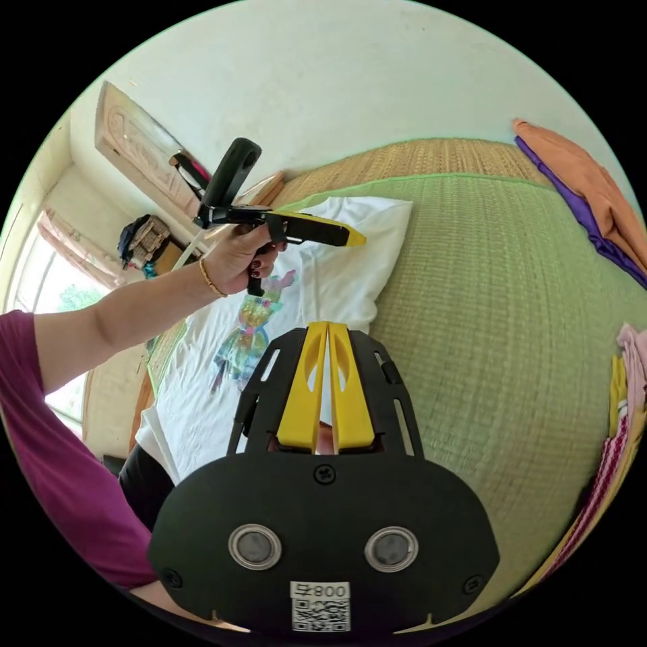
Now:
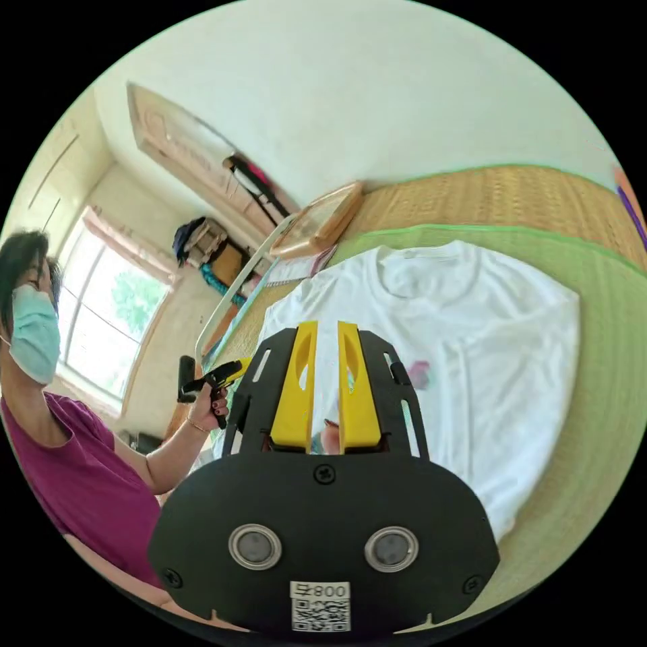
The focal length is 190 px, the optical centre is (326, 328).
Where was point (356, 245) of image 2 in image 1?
hidden
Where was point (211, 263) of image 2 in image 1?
[154, 262]
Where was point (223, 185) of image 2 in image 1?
[168, 181]
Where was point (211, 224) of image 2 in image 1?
[155, 221]
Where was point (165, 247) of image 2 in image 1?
[110, 250]
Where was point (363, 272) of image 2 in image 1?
hidden
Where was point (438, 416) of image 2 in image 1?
[301, 296]
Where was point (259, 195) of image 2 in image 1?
[198, 189]
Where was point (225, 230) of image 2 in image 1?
[168, 227]
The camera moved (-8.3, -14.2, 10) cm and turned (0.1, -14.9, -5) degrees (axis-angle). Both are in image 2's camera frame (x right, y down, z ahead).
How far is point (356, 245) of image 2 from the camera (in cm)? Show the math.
In image 1: hidden, so can't triangulate
Estimated depth ~ 44.3 cm
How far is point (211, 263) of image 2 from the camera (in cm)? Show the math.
In image 1: (154, 262)
Lens distortion: too large to triangulate
Estimated depth ~ 175.5 cm
